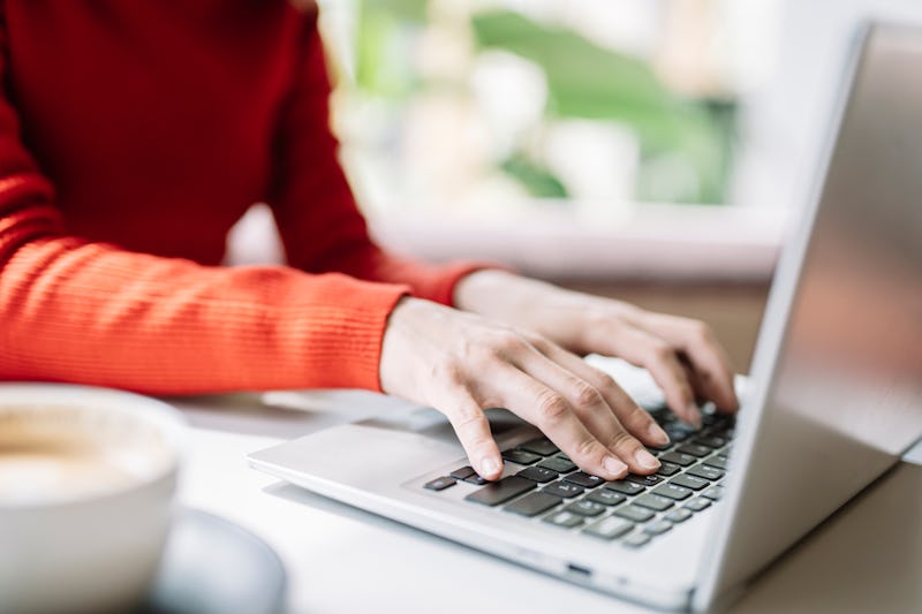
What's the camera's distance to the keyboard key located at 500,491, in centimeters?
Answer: Approx. 71.8cm
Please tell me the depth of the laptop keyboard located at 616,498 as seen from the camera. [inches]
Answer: Approx. 28.3in
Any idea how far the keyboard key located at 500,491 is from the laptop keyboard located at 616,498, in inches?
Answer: Approx. 2.1in
